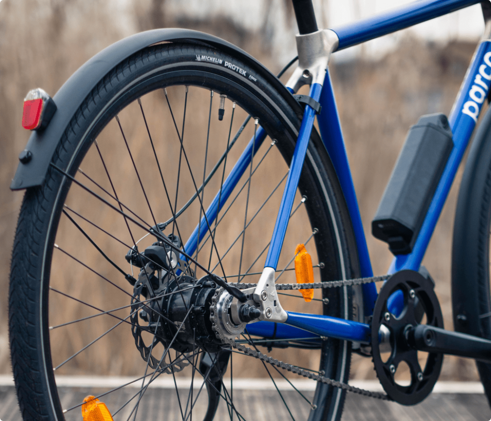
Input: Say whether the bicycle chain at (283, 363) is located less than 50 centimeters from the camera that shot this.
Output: Nope
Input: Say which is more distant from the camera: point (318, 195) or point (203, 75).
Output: Point (318, 195)
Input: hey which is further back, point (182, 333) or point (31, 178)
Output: Point (182, 333)
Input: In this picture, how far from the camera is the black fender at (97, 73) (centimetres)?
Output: 89.9 centimeters
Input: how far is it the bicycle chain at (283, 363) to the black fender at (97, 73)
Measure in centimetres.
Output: 47.6 centimeters
